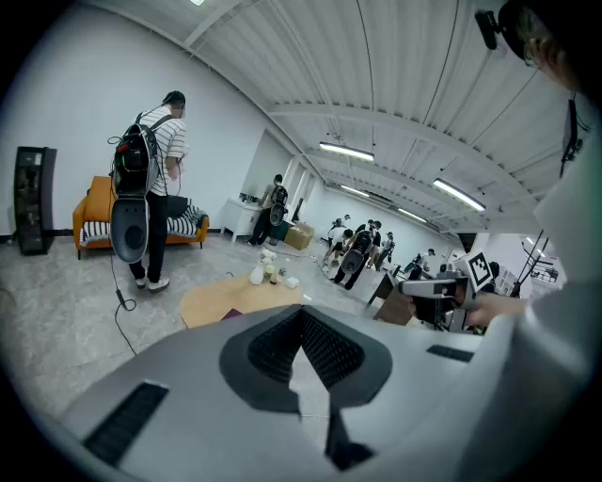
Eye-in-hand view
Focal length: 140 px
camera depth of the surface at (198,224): 1.81 metres
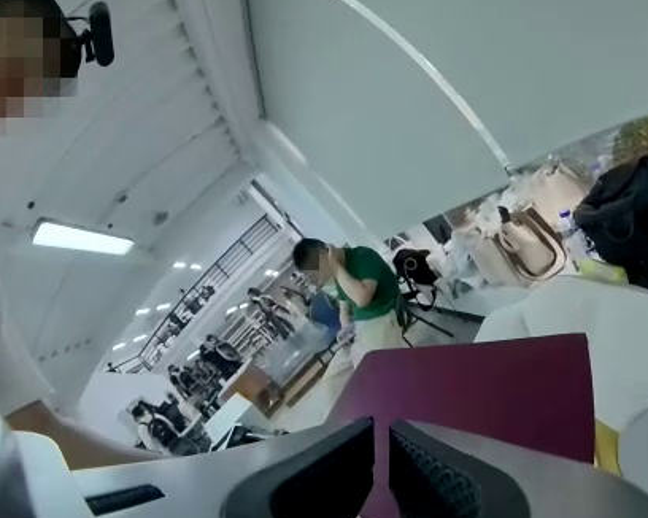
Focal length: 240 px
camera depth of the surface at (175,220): 3.18 metres
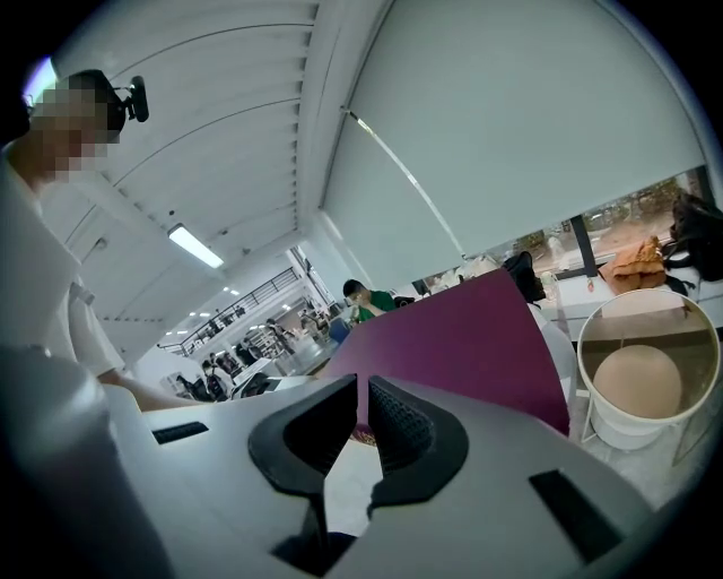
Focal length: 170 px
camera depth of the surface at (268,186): 1.94 metres
